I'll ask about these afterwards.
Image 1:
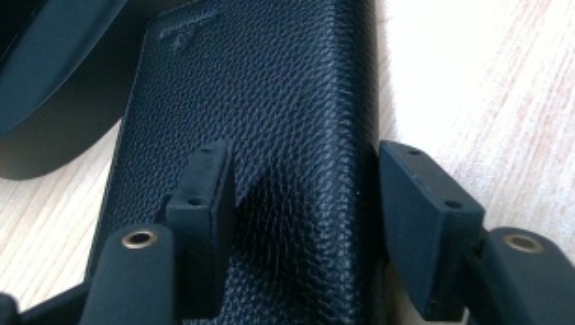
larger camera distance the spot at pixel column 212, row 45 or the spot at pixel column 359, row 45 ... The spot at pixel column 212, row 45.
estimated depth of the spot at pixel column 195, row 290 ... 75 mm.
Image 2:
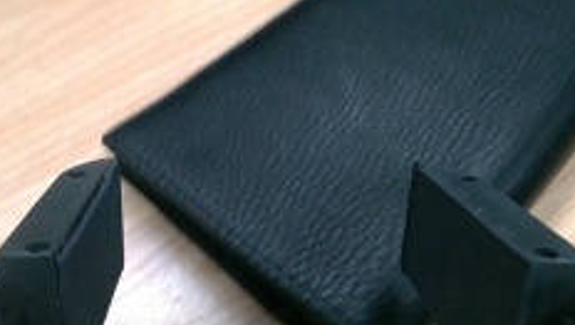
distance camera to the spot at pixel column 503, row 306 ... 76 mm.
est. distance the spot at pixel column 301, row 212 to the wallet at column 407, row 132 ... 41 mm.
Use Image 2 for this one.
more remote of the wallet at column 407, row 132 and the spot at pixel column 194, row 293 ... The wallet at column 407, row 132.
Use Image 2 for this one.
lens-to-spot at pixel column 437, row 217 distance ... 93 mm.
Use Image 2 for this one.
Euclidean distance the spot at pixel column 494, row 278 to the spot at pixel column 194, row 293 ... 79 mm.
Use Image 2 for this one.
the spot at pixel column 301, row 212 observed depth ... 142 mm.
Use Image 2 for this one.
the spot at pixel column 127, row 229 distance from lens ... 146 mm.
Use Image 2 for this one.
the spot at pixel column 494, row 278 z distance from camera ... 78 mm.
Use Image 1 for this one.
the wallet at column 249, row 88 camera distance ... 118 mm.
